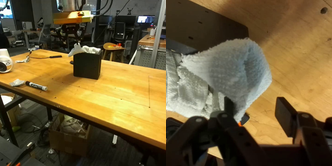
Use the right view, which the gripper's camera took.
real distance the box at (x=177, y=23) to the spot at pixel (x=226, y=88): 9.3 cm
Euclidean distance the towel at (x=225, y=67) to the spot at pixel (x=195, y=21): 9.7 cm
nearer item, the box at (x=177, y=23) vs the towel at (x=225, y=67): the towel
